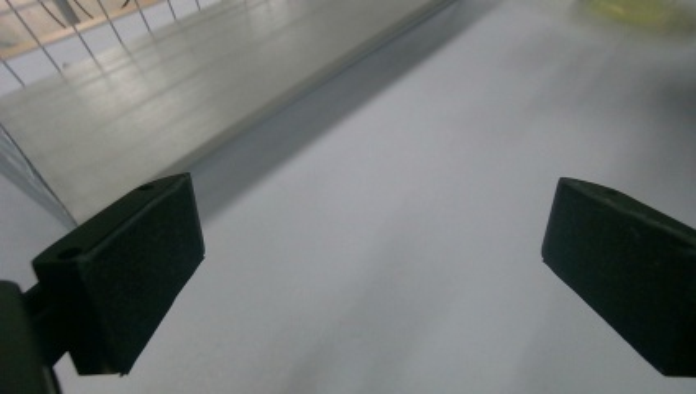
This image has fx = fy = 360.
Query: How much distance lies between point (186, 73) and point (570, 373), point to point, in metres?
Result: 0.298 metres
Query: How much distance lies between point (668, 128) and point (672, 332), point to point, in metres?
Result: 0.258 metres
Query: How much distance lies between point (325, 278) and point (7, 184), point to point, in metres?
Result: 0.210 metres
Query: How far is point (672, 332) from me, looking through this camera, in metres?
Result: 0.063 metres
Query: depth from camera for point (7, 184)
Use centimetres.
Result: 22.0 centimetres
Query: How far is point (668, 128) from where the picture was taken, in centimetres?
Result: 24.7 centimetres
